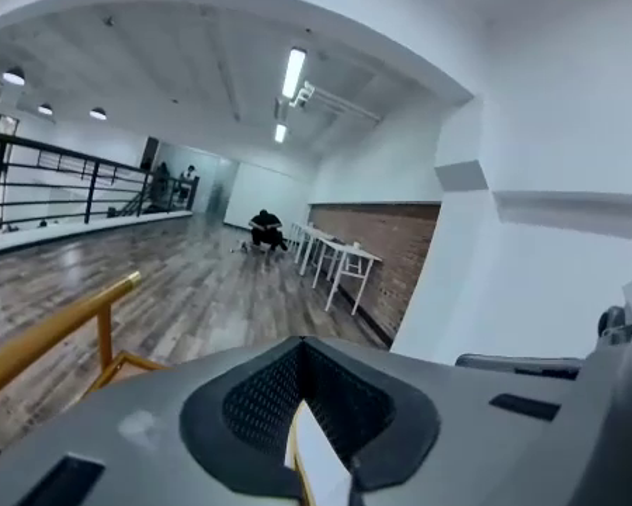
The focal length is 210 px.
(1) What distance separates the surface at (295,312) from the camera (centimeters)? A rough figure will do.
Solution: I'd estimate 213 centimeters.
(2) Is the surface at (253,151) farther from the camera than the surface at (287,108), or is it the other way around?
Solution: It would be the surface at (253,151).
(3) Given the surface at (156,255) and the surface at (349,217), return the one closer to the camera.
Solution: The surface at (156,255) is the nearer one.
(4) How far away does the surface at (281,55) sit from the point where this was shot (centimeters)? A rough figure will do.
Solution: Around 224 centimeters.
